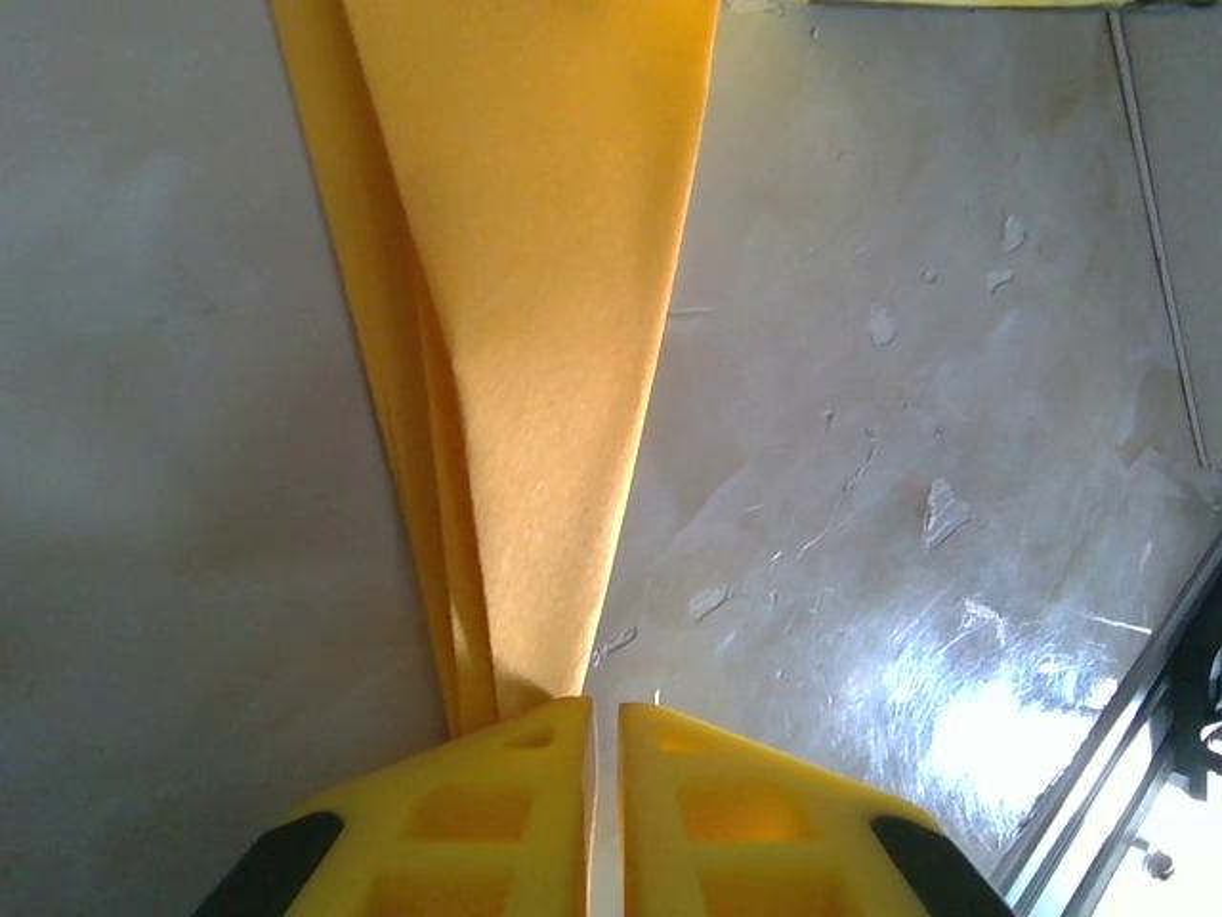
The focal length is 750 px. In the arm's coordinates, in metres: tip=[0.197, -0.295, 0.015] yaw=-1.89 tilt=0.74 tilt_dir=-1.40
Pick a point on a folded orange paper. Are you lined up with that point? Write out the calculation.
Folded orange paper: pixel (535, 287)
Going straight down, the gripper lands at: (587, 728)
Error right in the picture ≈ -0.010 m
Error up in the picture ≈ 0.053 m
Picture right, in the arm's axes = (cos(yaw), sin(yaw)) = (cos(-1.89), sin(-1.89)) = (-0.314, -0.949)
Picture up, in the arm's axes = (-sin(yaw), cos(yaw)) = (0.949, -0.314)
Move = error right × picture right + error up × picture up = -0.010 × (-0.314, -0.949) + 0.053 × (0.949, -0.314) = (0.053, -0.007) m
Target = tip + move = (0.197, -0.295) + (0.053, -0.007) = (0.250, -0.302) m
Distance to move = √(0.053² + (-0.007)²) = 0.053 m
Lined up (within 0.02 m)? 0.053 ≥ 0.02, so no
